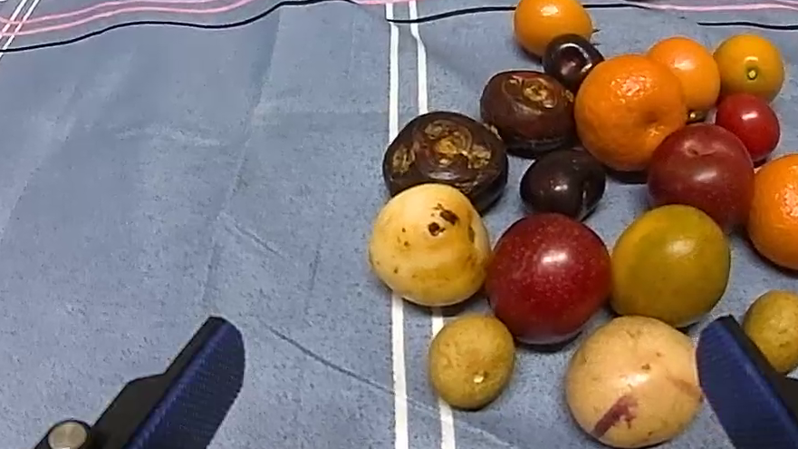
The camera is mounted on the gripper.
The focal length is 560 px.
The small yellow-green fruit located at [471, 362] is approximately 25 millimetres in width.
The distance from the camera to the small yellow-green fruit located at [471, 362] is 147 millimetres.
